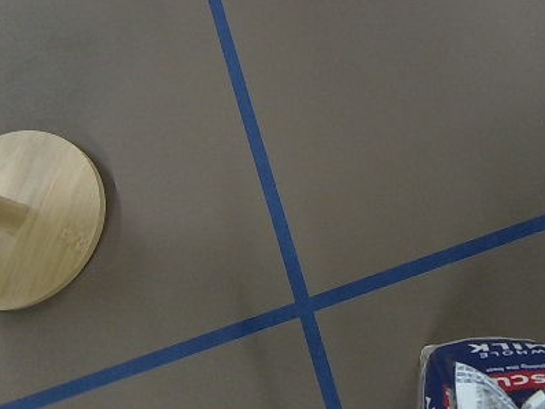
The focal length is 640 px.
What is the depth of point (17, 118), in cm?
49.2
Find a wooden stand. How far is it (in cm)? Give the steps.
Location: (15, 218)
Endpoints: (15, 132), (15, 308)
Size in pixels = 308 - 132 = 176 px
Actual size ≈ 12.6 cm
Distance from the camera = focal length * actual size / size in pixels = 640 * 12.6 / 176 = 45.8 cm
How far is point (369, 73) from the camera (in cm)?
48.7
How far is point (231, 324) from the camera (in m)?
0.434
